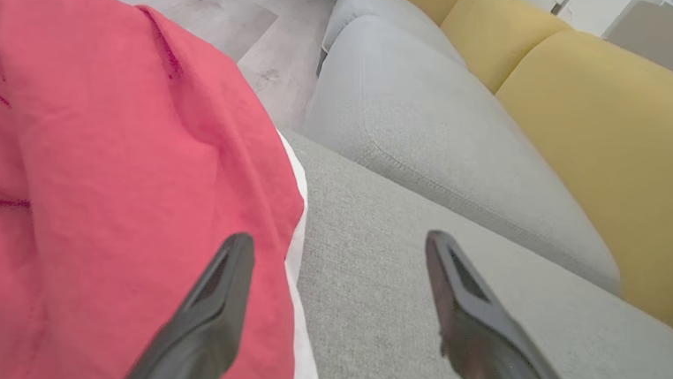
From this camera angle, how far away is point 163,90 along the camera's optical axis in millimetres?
205

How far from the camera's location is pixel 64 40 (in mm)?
166

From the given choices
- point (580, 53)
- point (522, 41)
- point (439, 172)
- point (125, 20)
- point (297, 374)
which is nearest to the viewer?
point (297, 374)

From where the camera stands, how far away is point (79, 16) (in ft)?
0.610

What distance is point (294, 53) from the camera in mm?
1863

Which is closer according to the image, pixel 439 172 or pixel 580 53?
pixel 439 172

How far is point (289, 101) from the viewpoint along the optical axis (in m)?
1.442

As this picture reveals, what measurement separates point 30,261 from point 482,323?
13.5cm

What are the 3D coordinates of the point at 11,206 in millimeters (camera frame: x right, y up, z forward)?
(-110, -6, 144)

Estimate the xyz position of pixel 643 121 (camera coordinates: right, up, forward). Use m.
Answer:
(0.669, 0.148, 0.933)

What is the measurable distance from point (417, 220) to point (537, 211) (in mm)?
401

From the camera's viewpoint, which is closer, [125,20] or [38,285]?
[38,285]

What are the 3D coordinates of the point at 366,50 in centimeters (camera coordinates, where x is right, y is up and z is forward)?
(7.3, 33.0, 104.8)

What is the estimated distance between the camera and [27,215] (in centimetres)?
14.4

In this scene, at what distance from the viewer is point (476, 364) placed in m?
0.077

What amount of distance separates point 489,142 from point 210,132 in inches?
27.17

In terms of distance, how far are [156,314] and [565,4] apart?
2442 mm

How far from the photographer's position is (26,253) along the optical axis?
0.438 feet

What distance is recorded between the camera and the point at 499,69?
65.27 inches

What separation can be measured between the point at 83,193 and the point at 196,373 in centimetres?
8.9

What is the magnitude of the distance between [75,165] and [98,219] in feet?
0.063

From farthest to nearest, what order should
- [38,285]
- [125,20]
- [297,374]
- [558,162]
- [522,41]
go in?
[522,41]
[558,162]
[125,20]
[297,374]
[38,285]
